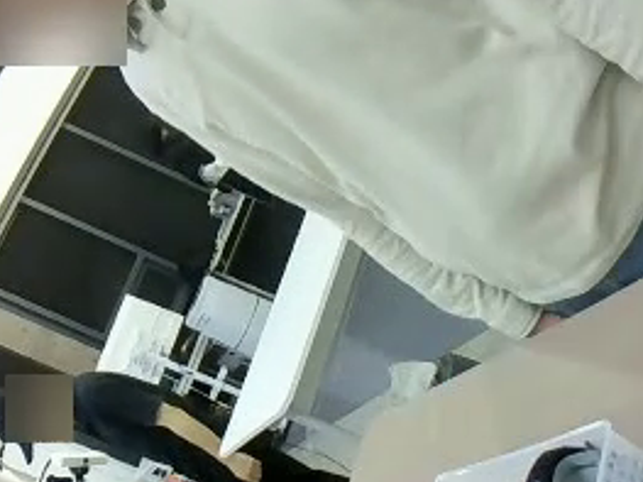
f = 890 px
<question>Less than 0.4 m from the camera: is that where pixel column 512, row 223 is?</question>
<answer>nope</answer>
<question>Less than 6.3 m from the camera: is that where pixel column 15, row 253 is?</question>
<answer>yep</answer>
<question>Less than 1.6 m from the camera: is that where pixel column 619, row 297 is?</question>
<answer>yep</answer>
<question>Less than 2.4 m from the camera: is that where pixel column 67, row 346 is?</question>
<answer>nope</answer>
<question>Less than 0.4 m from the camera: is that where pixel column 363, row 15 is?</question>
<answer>nope</answer>
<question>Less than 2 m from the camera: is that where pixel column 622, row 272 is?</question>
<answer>yep</answer>
